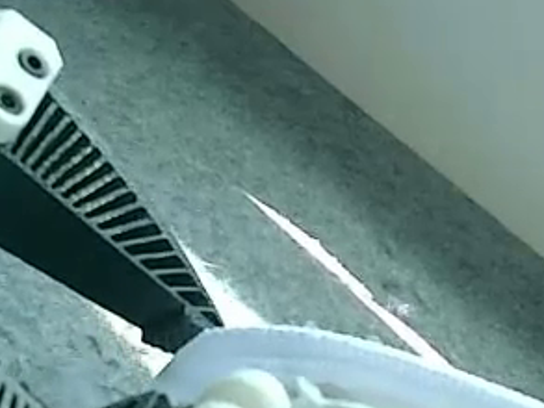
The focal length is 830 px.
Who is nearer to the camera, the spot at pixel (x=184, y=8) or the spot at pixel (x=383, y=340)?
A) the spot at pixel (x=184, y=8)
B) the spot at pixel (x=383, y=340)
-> B) the spot at pixel (x=383, y=340)
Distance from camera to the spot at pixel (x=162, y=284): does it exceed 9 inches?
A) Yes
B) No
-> B) No
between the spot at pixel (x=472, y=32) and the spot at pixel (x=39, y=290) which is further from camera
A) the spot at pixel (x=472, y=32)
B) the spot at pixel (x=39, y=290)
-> A) the spot at pixel (x=472, y=32)
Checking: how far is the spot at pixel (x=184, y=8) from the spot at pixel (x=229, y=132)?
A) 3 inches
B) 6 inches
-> B) 6 inches
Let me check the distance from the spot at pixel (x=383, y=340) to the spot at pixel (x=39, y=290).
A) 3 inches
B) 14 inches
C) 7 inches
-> C) 7 inches
